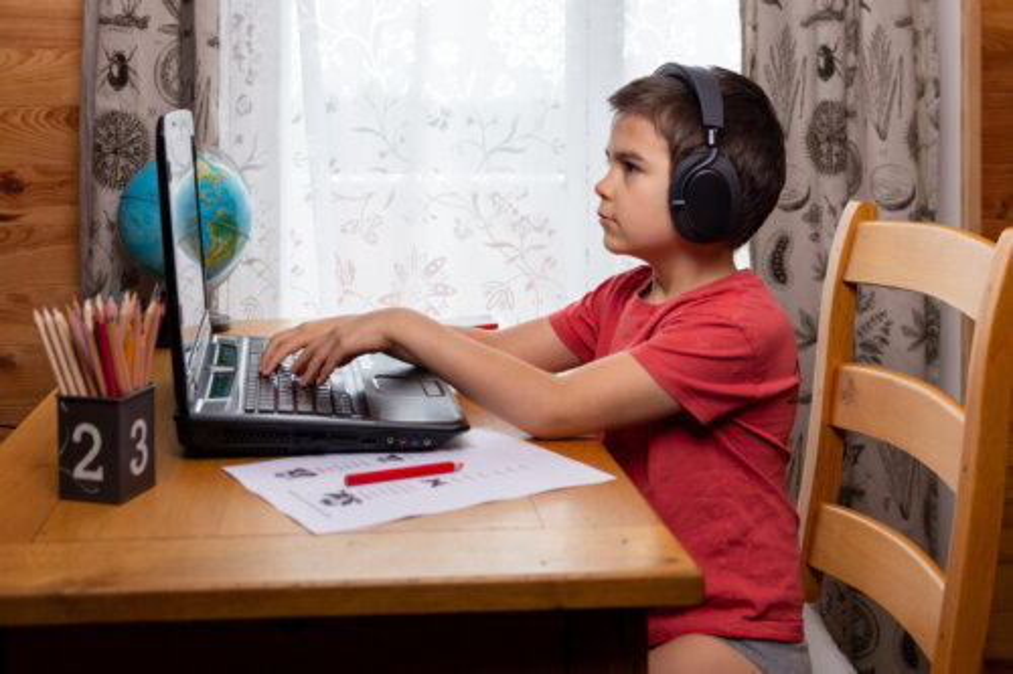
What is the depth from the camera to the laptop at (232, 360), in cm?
97.7
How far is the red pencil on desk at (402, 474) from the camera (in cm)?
87.2
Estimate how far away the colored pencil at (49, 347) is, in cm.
78.2
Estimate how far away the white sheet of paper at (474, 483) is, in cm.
86.6
